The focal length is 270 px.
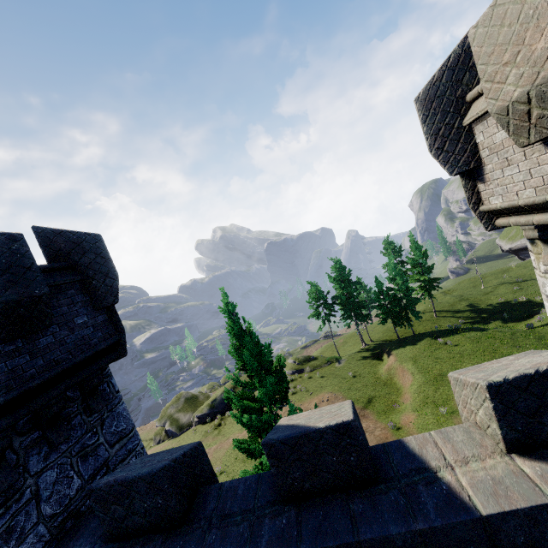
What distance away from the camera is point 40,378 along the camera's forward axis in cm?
491

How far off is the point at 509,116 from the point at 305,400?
3349cm

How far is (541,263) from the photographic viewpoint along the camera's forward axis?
5.33 metres

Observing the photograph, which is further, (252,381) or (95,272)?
(252,381)

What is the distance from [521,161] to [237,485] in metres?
7.00

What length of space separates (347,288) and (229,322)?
30.4 meters

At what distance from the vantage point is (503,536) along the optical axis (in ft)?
9.64

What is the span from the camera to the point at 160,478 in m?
4.10

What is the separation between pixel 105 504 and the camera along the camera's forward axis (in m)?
4.27

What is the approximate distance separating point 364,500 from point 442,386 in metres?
24.7

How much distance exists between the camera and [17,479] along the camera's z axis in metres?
4.41

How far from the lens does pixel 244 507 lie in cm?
410

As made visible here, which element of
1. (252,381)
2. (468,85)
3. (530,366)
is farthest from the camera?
(252,381)

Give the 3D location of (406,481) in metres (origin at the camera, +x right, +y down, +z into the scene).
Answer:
(1.73, 2.72, 3.59)

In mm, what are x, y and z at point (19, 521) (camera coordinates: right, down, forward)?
(-4100, 3976, 4410)

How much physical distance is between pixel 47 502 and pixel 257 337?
6893mm

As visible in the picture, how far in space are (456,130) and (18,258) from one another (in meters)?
8.46

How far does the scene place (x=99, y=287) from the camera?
22.1 feet

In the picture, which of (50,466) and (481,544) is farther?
(50,466)

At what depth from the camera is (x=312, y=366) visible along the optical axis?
38219 mm

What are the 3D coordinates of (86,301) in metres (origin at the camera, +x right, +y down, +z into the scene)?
(-4.43, 0.66, 6.46)

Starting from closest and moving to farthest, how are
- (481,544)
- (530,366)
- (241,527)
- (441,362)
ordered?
(481,544) → (530,366) → (241,527) → (441,362)
